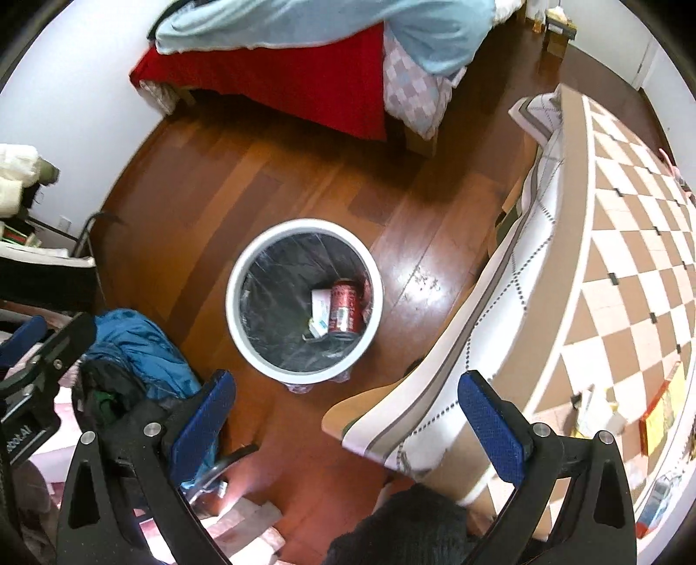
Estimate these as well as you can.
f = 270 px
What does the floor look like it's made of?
It seems to be made of reddish-brown wood boards.
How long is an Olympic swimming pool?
An Olympic swimming pool is 50 metres long.
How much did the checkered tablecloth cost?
I can't tell its price from a photo.
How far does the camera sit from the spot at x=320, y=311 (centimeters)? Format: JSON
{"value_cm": 59.3}
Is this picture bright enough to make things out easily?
Yes, it's well lit
